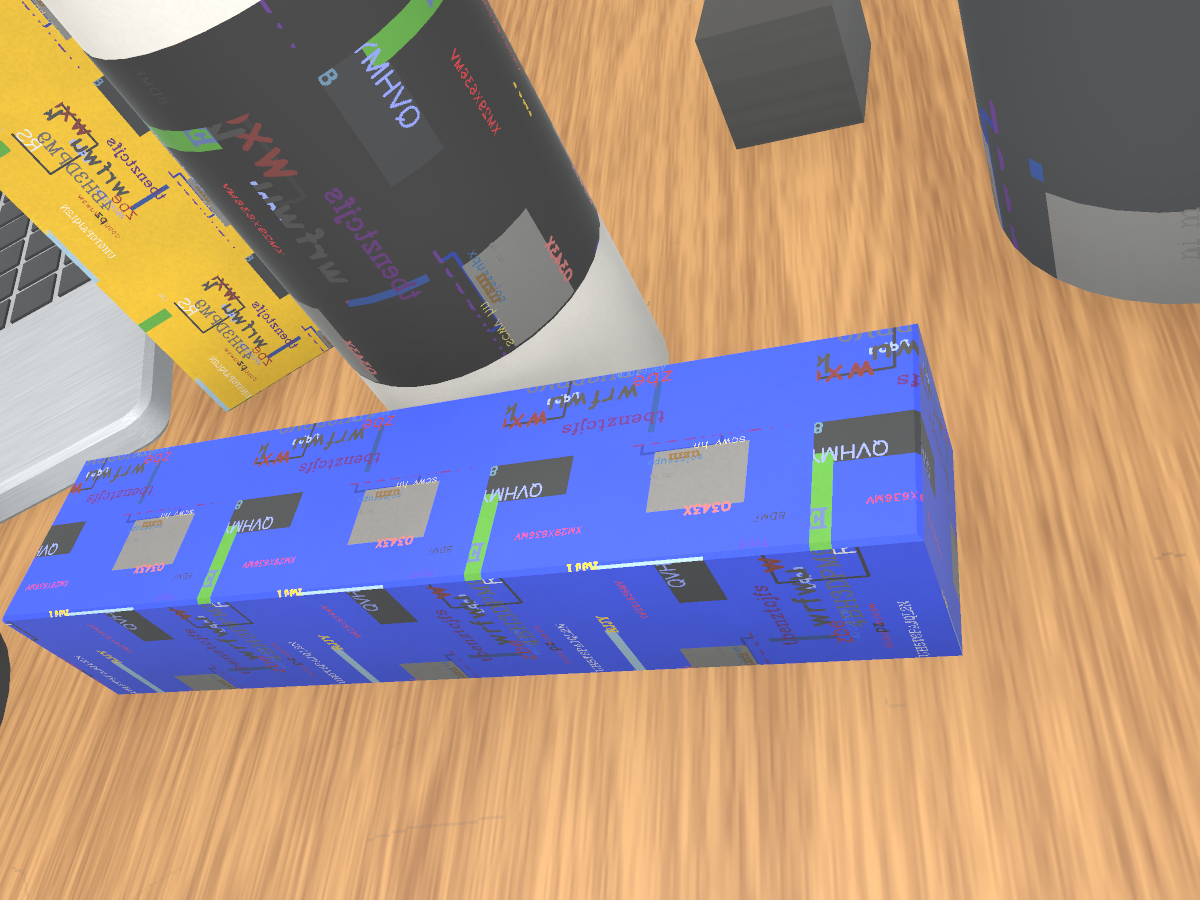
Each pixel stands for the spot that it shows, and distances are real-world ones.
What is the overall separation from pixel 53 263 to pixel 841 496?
0.319 metres

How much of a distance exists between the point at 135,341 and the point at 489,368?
0.544 feet

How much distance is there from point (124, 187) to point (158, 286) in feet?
0.089

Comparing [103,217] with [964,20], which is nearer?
[964,20]

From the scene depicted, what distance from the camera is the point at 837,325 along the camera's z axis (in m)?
0.231

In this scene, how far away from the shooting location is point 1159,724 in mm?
158

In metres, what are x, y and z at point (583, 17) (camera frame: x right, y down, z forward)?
(-0.005, -0.142, 0.360)

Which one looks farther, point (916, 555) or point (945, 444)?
point (945, 444)

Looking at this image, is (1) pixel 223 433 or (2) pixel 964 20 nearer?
(2) pixel 964 20

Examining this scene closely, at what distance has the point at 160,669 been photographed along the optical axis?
23.3 centimetres

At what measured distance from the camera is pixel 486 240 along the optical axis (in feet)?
0.619

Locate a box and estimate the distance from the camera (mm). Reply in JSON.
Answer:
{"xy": [526, 533], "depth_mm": 180}

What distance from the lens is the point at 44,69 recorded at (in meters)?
0.233

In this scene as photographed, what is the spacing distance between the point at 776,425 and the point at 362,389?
14.3 centimetres

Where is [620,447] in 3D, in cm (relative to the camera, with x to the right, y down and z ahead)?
(0.3, 0.0, 18.4)

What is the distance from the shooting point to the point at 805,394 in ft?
0.573

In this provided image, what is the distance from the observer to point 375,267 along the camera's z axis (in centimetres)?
18.5

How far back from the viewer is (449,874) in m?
0.189
